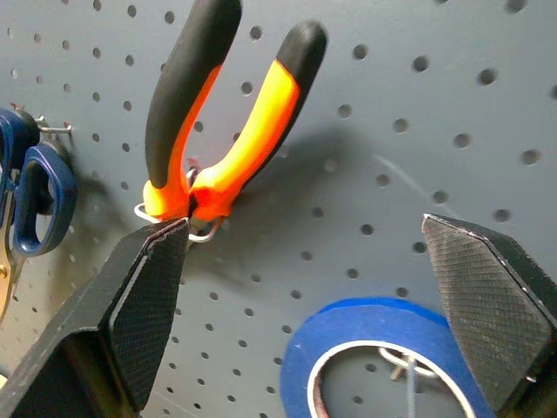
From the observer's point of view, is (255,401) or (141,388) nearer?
(141,388)

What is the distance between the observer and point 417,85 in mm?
130

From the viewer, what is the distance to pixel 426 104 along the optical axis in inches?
5.14

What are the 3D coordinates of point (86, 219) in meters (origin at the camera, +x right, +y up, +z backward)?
(-0.124, -0.009, -0.227)

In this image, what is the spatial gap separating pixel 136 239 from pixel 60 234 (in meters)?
0.15

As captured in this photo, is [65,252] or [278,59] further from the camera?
[65,252]

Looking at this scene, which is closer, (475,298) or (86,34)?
(475,298)

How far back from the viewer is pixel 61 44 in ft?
0.64

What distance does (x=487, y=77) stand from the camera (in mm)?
121

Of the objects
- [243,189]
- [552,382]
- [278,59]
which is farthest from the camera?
[243,189]

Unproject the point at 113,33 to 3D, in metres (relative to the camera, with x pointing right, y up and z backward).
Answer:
(-0.084, 0.091, -0.180)

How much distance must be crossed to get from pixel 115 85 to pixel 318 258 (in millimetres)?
145

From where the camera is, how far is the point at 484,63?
120 mm

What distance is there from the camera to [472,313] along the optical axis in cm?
8.0

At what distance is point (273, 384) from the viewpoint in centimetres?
20.5

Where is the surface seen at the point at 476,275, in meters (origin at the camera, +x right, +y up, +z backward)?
(0.047, -0.016, -0.078)

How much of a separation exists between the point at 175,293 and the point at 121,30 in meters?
0.15

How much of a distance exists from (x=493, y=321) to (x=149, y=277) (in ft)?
0.24

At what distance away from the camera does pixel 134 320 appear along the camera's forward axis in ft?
0.22

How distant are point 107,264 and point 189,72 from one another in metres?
0.06

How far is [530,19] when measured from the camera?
0.11 m

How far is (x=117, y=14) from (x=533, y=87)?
18.9 cm

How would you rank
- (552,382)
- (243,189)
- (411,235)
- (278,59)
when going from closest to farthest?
(552,382)
(278,59)
(411,235)
(243,189)
